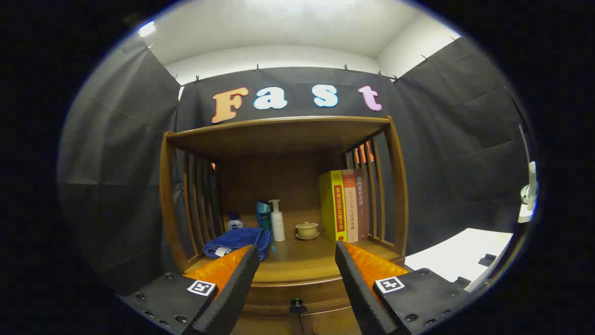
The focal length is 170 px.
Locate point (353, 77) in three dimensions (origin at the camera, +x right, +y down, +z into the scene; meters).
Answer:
(0.523, -0.983, 1.281)

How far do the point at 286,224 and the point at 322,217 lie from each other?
0.144m

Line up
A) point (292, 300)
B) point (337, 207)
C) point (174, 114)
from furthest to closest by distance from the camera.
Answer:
point (174, 114) > point (337, 207) > point (292, 300)

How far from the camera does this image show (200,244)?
0.386m

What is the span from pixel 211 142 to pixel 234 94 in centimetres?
96.0

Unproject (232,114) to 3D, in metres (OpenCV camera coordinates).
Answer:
(-0.466, -0.440, 1.076)

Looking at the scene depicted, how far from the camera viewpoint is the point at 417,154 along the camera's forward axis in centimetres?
109.2

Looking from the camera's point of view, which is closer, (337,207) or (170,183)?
(170,183)

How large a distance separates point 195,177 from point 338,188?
17.59 inches

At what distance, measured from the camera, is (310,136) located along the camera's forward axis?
1.493 ft

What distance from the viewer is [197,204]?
0.425 m

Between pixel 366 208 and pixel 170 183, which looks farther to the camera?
pixel 366 208

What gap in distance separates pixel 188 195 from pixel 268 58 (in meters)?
1.650

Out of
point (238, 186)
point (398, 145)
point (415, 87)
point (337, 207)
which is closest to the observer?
point (398, 145)

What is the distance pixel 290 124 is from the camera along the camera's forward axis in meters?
0.363

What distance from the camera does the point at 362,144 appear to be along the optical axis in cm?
53.9

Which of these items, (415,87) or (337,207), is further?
(415,87)

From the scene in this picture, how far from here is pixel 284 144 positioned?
0.505 m

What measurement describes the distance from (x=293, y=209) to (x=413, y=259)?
56.4 cm

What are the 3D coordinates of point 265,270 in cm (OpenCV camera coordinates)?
(-8.0, 28.5, 32.6)

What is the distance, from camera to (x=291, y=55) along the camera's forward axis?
135.7 centimetres

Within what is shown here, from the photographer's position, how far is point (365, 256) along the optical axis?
104mm

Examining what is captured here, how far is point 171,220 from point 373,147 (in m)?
0.582
